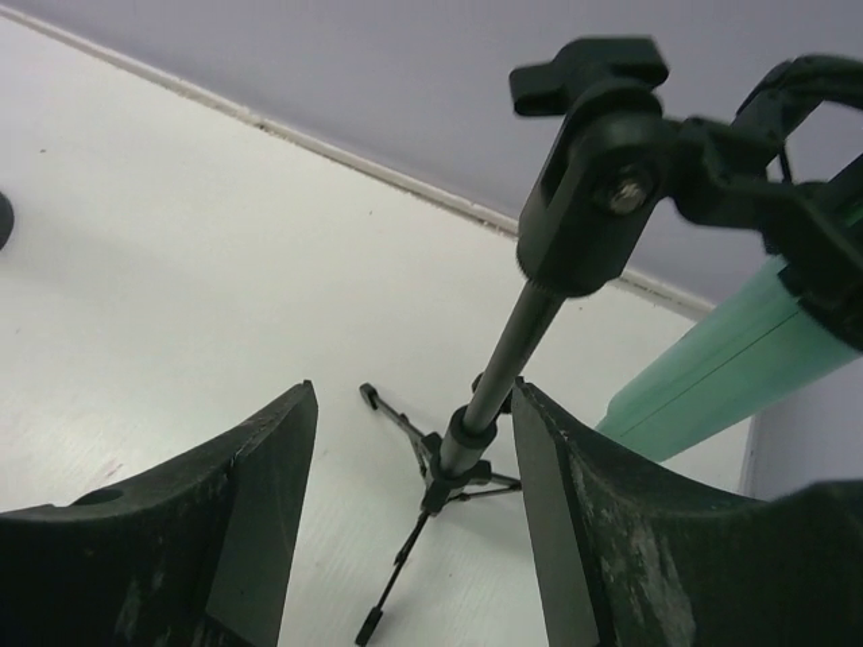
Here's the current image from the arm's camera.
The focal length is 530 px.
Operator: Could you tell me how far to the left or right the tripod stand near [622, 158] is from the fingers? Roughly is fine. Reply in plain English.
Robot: The left-right offset of the tripod stand near [622, 158] with respect to the end effector is 36 millimetres to the right.
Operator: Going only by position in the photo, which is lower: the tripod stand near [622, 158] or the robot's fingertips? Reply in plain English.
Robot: The robot's fingertips are lower in the photo.
